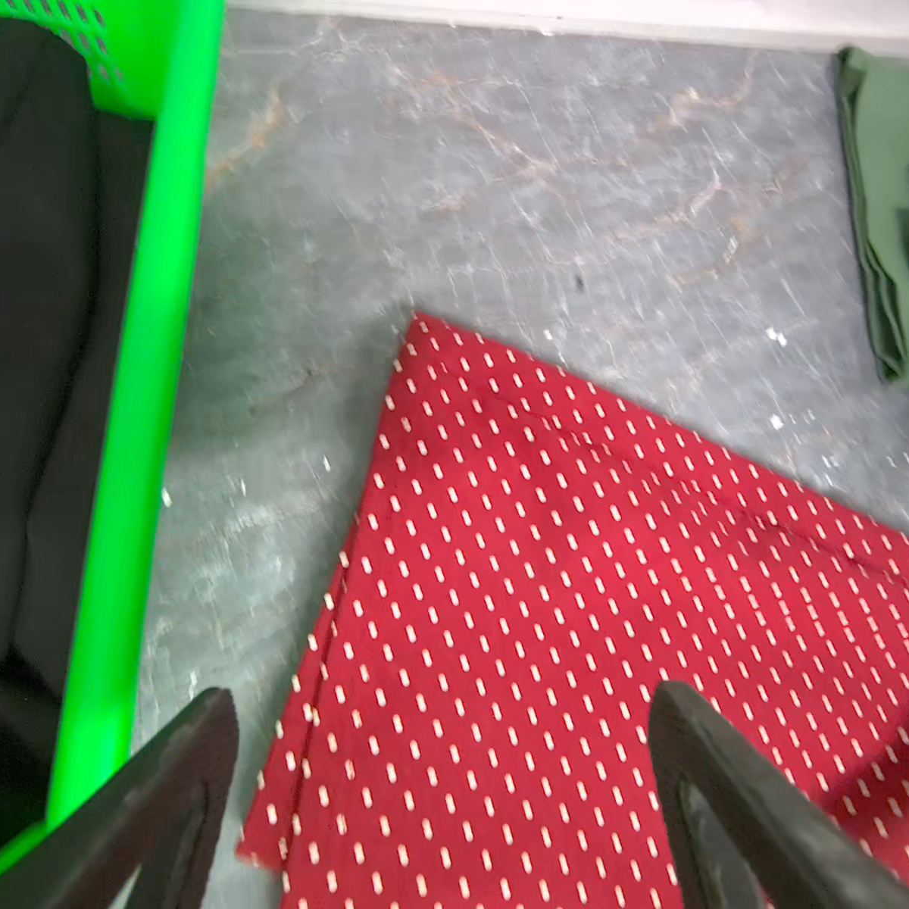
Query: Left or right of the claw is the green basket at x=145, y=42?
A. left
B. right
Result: A. left
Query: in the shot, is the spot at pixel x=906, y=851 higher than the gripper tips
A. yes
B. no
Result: B. no
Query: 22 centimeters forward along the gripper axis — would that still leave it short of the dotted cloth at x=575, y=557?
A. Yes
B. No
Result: B. No
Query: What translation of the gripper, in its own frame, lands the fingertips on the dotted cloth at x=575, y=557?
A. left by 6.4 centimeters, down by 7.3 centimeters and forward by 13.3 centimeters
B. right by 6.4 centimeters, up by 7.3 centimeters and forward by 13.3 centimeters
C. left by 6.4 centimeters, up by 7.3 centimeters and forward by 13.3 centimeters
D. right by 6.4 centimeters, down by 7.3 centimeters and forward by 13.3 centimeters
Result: D. right by 6.4 centimeters, down by 7.3 centimeters and forward by 13.3 centimeters
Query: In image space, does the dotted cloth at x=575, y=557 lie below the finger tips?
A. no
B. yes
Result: A. no
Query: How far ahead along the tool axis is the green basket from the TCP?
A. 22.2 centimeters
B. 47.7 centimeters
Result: A. 22.2 centimeters
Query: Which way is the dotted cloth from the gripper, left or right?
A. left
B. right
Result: B. right
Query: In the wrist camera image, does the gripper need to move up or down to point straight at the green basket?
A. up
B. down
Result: A. up
